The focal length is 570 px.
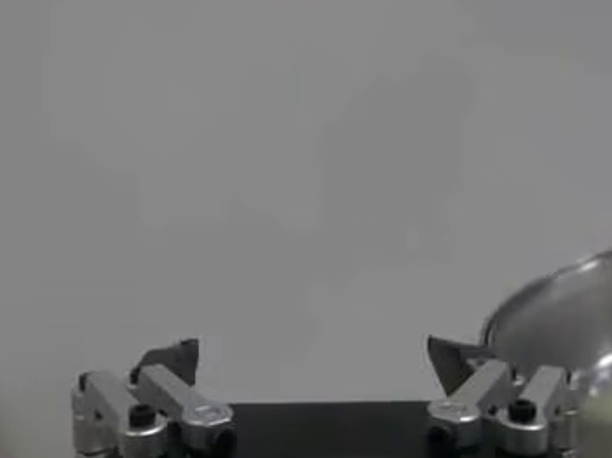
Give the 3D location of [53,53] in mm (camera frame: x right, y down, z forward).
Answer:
(-263, -183, 578)

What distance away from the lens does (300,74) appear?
0.583 metres

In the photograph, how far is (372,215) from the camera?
598mm

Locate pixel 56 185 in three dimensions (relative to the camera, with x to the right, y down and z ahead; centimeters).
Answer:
(-26.1, -4.6, 58.8)

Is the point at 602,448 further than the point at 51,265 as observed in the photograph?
No

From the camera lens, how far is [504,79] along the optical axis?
589mm

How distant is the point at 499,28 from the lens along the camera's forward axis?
585 mm

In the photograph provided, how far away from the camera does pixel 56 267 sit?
23.43 inches

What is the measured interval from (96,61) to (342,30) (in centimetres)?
25.6

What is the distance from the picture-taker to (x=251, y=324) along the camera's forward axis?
60.6cm

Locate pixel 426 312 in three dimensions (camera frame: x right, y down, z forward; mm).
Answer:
(126, 88, 611)

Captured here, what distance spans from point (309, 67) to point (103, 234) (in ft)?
0.904

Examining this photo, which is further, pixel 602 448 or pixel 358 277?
pixel 358 277

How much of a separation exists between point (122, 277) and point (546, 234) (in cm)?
44.6

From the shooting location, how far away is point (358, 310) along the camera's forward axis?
608 millimetres

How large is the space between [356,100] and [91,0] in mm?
292

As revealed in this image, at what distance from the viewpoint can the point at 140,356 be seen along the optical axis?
1.989 ft

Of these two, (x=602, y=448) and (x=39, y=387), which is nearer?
(x=602, y=448)

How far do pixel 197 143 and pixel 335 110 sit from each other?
14.6 cm

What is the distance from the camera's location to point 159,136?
1.922 feet

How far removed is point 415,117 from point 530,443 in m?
0.474
